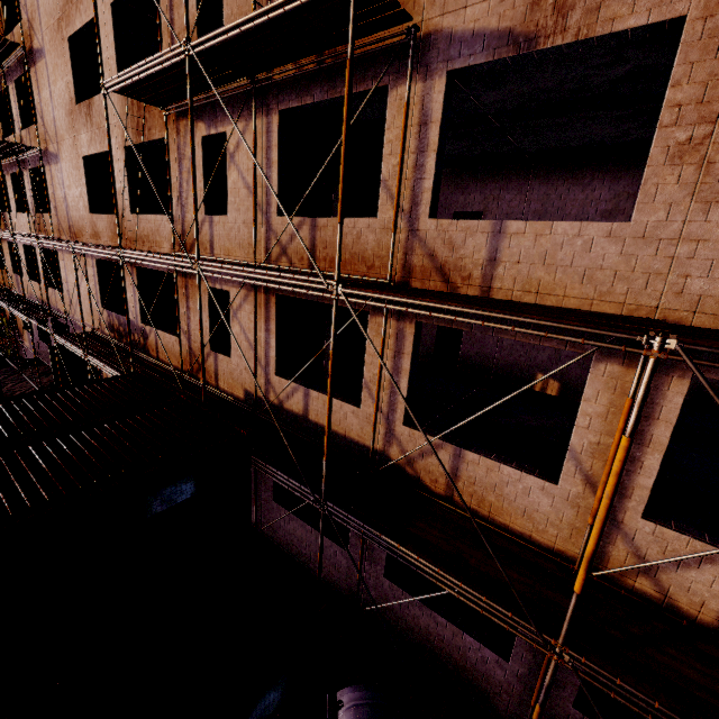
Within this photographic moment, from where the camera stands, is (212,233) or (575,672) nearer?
(575,672)

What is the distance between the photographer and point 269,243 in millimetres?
8891

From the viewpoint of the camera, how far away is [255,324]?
941 centimetres

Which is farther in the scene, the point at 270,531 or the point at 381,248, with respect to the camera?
the point at 270,531

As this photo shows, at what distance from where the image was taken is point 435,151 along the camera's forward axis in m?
6.02

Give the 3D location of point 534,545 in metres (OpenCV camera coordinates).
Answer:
(3.02, 3.22, 6.22)

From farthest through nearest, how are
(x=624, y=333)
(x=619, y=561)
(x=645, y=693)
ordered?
1. (x=619, y=561)
2. (x=645, y=693)
3. (x=624, y=333)

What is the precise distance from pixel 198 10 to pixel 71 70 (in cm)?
934

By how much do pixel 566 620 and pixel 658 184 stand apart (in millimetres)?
5457

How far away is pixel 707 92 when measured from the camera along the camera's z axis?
4066 millimetres

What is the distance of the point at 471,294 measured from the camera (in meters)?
6.10

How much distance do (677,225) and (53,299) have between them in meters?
27.0

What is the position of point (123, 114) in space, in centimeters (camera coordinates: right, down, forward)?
(-794, -824, 1207)

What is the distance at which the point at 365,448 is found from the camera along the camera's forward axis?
8188 millimetres

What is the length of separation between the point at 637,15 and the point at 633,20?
0.06 meters

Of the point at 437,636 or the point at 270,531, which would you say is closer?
the point at 437,636

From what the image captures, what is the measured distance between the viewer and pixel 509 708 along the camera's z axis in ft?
23.4

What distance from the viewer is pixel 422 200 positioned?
6.31 meters

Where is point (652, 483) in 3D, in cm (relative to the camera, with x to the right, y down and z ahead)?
(411, 174, 504)

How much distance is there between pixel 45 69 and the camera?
15.3 meters

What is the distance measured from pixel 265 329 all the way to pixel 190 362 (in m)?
4.41

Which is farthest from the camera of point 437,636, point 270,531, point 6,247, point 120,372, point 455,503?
point 6,247

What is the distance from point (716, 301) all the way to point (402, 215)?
4.60 meters
